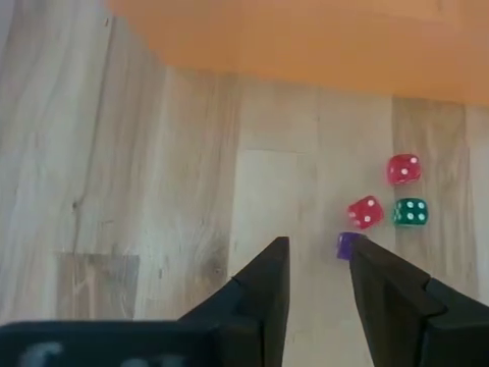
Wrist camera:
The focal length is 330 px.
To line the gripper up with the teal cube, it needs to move five centimetres to the right.
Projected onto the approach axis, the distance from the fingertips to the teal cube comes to six centimetres.
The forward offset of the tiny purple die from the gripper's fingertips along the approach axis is five centimetres.
